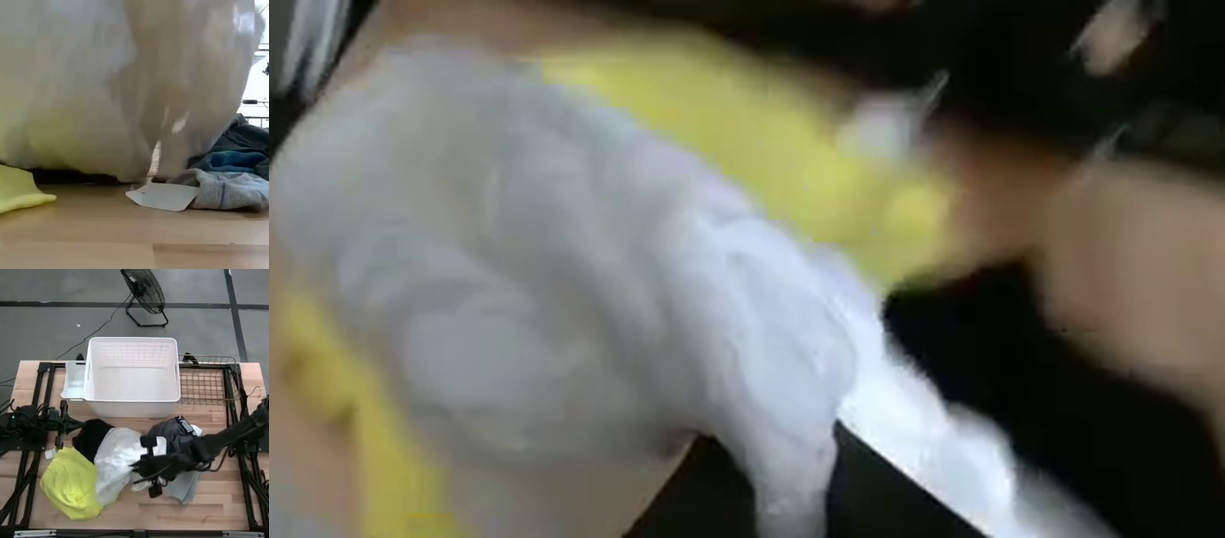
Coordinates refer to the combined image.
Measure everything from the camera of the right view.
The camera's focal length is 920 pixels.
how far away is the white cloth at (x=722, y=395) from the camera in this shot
Around 0.095 metres.
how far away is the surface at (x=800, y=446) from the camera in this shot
Around 0.091 metres.
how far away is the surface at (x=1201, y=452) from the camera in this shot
Around 0.381 metres.
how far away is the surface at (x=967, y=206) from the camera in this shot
Around 0.516 metres.
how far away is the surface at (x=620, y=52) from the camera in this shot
Around 0.505 metres.
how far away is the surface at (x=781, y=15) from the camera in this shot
Around 0.554 metres.
